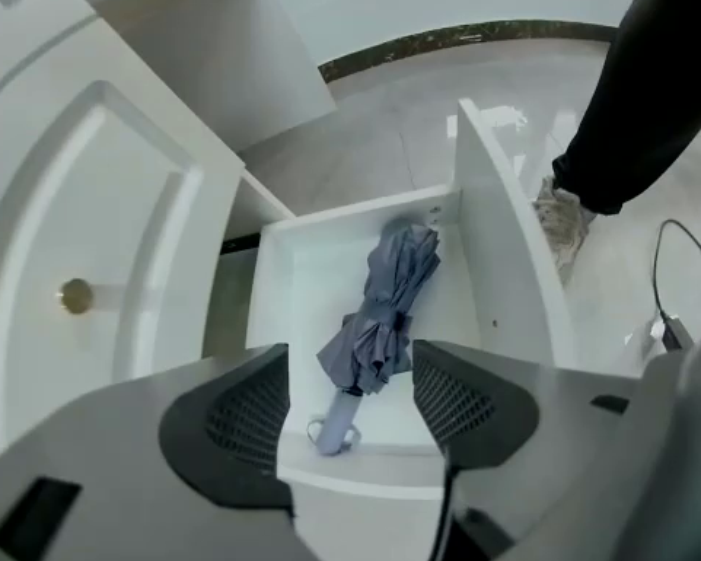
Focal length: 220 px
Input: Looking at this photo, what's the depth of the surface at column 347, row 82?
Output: roughly 30.5 in
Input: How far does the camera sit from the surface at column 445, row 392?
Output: roughly 2.9 in
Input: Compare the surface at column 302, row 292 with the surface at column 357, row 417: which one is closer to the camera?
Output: the surface at column 357, row 417
